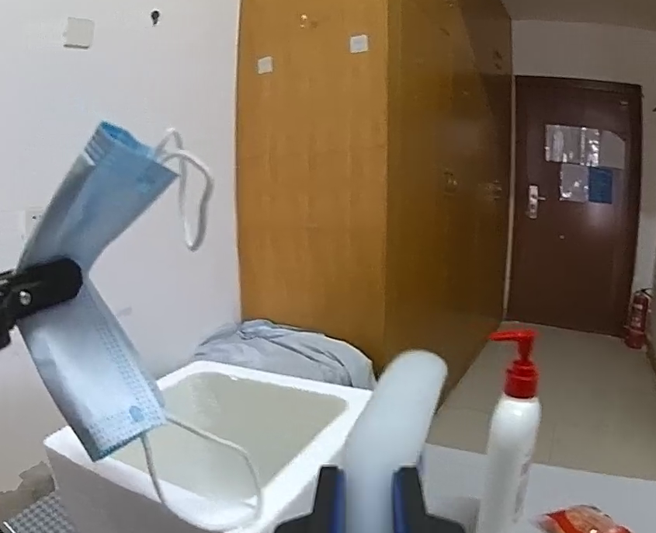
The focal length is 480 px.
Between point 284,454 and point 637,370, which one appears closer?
point 284,454

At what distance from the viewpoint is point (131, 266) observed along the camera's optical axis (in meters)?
1.35

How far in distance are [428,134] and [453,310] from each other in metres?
0.93

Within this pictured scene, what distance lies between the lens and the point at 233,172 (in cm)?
171.4

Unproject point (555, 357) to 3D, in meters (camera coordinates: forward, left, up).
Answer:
(2.897, -1.525, -0.567)

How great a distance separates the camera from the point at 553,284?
3516 mm

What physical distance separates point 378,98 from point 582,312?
2.87 m

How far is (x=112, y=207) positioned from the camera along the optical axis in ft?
0.61

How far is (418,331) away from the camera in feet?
6.03

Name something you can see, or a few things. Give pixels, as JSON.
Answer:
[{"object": "foam box", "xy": [211, 449]}]

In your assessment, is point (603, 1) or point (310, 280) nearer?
point (310, 280)

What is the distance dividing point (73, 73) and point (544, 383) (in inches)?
104.62

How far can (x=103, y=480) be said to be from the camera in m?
0.22

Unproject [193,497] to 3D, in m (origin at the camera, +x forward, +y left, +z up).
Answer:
(0.210, 0.069, -0.112)

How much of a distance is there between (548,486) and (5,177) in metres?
1.26

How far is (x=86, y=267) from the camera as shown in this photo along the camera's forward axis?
0.667 ft

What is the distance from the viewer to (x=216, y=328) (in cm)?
168.4

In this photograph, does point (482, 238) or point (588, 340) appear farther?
point (588, 340)
